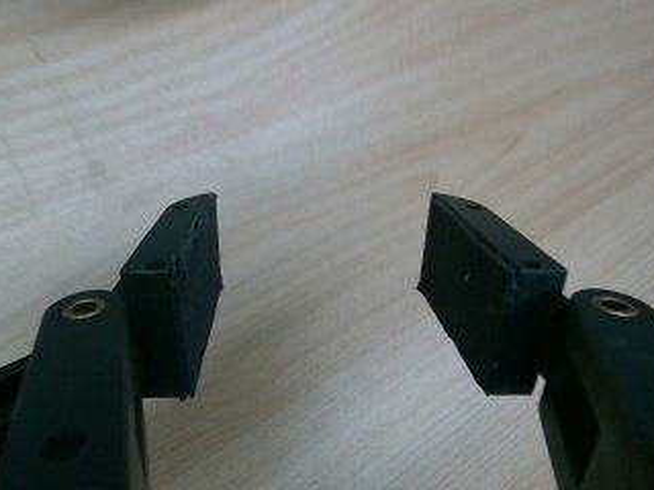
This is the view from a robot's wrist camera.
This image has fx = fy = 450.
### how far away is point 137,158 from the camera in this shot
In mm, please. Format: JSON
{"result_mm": 155}

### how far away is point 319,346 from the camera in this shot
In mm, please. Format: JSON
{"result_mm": 154}

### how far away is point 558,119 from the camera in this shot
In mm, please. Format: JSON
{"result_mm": 217}

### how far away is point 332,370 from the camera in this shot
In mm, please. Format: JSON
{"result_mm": 153}

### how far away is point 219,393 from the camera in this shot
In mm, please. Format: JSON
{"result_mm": 141}

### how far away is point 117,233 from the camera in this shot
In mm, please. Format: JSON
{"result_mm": 146}

